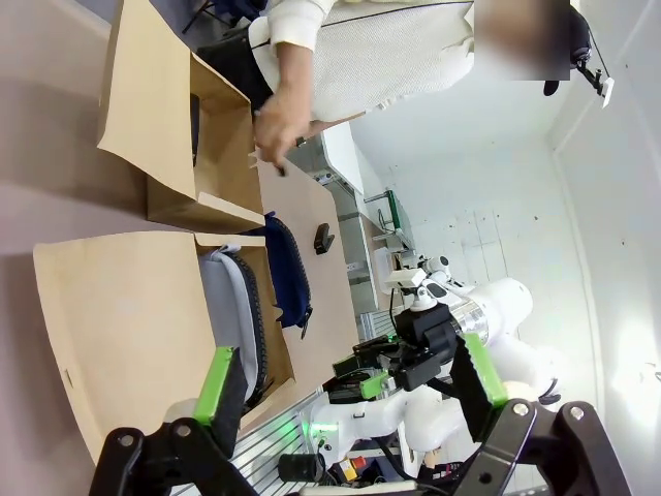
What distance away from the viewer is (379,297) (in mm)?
2211

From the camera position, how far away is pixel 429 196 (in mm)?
3360

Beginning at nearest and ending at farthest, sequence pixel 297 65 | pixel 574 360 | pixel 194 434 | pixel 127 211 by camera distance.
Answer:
pixel 194 434
pixel 127 211
pixel 297 65
pixel 574 360

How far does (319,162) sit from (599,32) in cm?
233.9

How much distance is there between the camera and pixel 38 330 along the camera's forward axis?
0.273 meters

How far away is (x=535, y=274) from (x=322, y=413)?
2666mm

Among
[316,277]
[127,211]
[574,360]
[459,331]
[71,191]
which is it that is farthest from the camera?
[574,360]

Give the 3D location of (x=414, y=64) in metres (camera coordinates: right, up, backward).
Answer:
(0.198, 0.443, -0.790)

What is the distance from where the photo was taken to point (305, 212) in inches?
40.24

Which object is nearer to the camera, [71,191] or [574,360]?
[71,191]

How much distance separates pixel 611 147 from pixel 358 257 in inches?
83.30

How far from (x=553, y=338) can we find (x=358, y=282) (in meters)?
1.824

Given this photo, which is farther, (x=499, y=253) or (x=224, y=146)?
(x=499, y=253)

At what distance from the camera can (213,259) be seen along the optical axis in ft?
1.451

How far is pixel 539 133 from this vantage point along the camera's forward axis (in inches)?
118.10

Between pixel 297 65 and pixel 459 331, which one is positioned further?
pixel 297 65

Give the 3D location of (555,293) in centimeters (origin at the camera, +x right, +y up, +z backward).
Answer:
(198.9, -35.8, -289.9)

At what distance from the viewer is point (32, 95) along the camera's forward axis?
28.8cm

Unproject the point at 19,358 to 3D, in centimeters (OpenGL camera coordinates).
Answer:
(-28.0, -9.4, -24.4)

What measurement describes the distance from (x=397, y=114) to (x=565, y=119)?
1572mm

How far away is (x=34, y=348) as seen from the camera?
263 millimetres

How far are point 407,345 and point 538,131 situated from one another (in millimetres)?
3324

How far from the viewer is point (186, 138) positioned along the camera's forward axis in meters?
0.437
